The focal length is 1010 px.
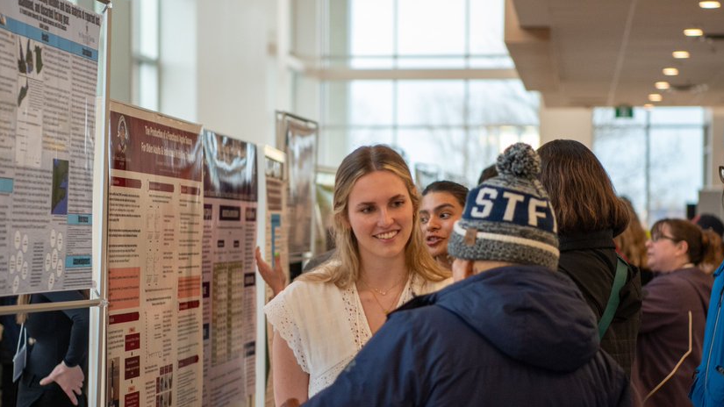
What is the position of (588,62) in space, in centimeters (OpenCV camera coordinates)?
(317, -197, 1419)

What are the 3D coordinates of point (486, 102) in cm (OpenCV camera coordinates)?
(277, -225, 2247)

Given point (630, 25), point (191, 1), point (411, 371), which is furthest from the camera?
point (191, 1)

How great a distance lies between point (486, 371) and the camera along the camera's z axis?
1.81 metres

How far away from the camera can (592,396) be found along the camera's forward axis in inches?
75.3

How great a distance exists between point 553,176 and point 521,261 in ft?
3.73

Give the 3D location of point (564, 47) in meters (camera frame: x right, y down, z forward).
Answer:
(2.58, -1.98, 12.87)

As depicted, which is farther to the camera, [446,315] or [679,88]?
[679,88]

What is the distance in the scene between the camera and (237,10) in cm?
1636

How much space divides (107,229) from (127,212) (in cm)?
21

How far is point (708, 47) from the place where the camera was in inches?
504

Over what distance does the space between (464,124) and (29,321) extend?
62.3 feet

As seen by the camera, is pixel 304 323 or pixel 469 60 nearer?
pixel 304 323

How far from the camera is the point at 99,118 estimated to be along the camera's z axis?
10.0ft

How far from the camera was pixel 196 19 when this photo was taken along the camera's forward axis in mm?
15897

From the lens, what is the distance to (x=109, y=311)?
323 cm

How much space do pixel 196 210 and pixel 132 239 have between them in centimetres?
63

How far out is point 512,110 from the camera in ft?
73.9

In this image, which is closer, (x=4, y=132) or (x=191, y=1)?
(x=4, y=132)

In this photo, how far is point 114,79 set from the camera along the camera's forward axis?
11.1 meters

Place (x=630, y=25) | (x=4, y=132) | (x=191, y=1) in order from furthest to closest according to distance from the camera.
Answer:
(x=191, y=1)
(x=630, y=25)
(x=4, y=132)

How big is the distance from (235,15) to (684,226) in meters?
12.1

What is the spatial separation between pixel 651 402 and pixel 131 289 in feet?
7.68
